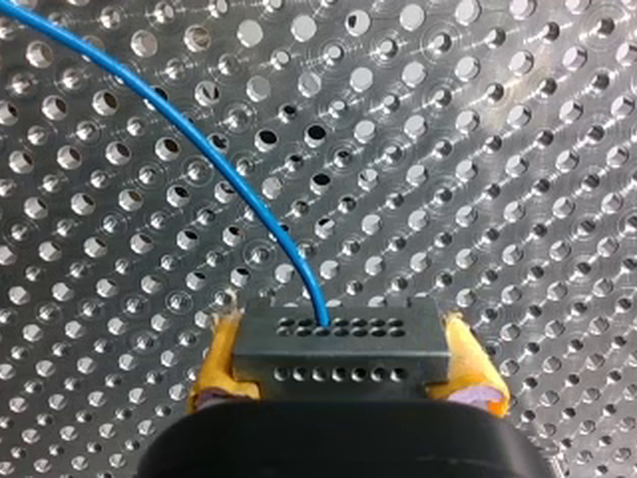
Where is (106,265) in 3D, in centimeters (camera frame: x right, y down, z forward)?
(-10.3, 1.3, 29.5)

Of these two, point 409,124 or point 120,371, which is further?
point 120,371

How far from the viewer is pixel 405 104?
0.27 meters

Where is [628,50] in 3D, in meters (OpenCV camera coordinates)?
(0.133, -0.081, 0.258)

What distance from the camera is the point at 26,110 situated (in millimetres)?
264

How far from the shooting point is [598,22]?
0.25 m

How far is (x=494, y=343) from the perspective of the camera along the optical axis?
315 millimetres

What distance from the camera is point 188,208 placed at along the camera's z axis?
0.936ft

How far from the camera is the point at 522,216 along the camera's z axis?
286mm

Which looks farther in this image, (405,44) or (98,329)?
(98,329)

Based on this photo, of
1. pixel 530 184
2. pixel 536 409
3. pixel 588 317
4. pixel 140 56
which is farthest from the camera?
pixel 536 409

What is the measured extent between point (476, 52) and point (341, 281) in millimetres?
123

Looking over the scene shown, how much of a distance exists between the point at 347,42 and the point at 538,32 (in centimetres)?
8.0

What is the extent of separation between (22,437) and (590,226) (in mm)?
323

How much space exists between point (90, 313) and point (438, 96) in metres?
0.20

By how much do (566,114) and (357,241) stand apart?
11.0 centimetres

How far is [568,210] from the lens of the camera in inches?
11.16

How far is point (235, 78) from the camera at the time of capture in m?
0.26

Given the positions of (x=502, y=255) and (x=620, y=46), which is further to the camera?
(x=502, y=255)

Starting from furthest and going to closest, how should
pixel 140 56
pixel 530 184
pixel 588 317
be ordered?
1. pixel 588 317
2. pixel 530 184
3. pixel 140 56

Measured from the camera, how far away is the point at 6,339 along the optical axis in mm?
315

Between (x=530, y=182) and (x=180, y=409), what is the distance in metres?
0.22

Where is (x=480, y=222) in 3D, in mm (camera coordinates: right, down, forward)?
(78, -8, 288)
